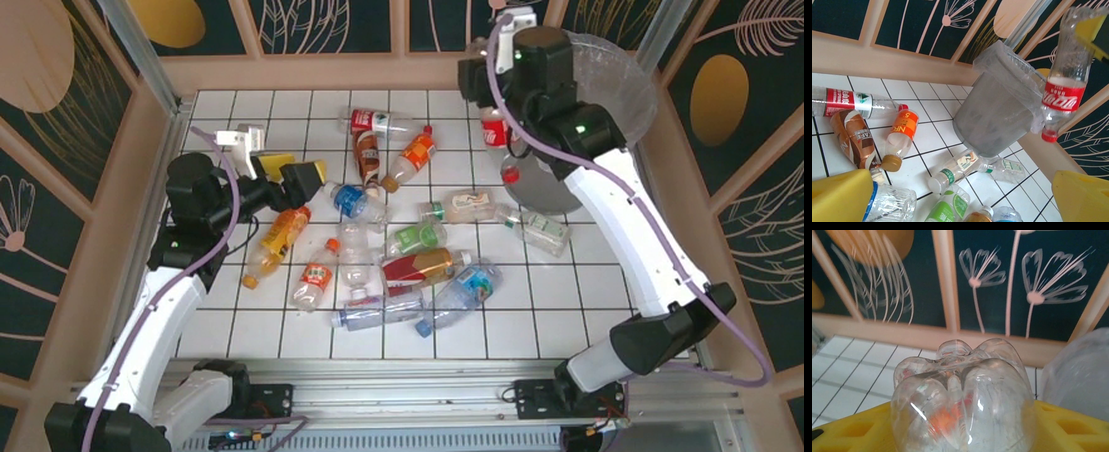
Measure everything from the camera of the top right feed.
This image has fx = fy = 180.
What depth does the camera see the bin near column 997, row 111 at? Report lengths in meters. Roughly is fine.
0.51
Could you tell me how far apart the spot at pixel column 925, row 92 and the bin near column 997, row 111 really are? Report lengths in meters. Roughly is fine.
0.30
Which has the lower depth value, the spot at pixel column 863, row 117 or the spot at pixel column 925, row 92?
spot at pixel column 863, row 117
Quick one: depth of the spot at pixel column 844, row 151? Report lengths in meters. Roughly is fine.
0.35
